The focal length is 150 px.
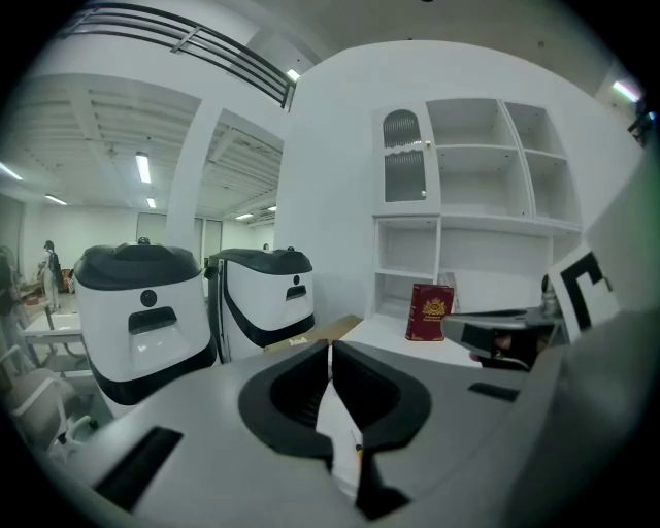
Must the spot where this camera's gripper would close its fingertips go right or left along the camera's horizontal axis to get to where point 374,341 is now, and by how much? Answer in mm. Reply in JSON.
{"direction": "right", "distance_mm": 171}

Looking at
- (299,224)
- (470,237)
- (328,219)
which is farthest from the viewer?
(299,224)

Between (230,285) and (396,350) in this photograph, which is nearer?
(396,350)

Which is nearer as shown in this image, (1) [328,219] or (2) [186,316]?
(2) [186,316]

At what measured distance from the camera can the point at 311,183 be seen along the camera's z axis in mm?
1309

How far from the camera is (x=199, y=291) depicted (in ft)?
1.749

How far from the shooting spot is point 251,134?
135.7 cm

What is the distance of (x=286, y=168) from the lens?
5.037 feet

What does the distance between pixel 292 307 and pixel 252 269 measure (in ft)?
1.047

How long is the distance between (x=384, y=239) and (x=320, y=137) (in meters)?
1.214

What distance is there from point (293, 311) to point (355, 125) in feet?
4.865

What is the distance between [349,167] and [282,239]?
92.6cm

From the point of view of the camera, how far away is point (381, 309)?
87.9cm

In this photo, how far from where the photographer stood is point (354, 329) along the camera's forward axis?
643mm

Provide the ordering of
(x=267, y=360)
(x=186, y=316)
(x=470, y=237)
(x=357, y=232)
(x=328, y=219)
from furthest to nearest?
(x=328, y=219) → (x=357, y=232) → (x=470, y=237) → (x=186, y=316) → (x=267, y=360)

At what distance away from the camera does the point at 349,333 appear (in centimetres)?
60.7

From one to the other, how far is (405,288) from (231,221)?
576.6 cm

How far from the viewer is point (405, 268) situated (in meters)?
0.861

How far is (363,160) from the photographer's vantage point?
39.60 inches

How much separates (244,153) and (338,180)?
78.88 inches

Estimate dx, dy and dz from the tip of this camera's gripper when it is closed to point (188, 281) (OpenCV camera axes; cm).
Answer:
(-53.3, 1.7, 35.8)

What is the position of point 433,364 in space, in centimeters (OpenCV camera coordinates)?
(5.3, 5.1, 6.1)

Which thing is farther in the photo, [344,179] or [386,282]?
[344,179]

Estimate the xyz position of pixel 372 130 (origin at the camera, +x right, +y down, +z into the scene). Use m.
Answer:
(0.244, -0.722, 0.684)

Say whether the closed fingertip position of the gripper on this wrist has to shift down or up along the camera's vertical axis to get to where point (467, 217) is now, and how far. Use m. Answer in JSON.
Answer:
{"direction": "up", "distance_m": 0.235}

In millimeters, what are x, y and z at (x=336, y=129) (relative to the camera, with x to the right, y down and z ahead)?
(76, -1182, 1135)

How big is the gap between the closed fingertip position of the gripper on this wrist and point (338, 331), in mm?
739
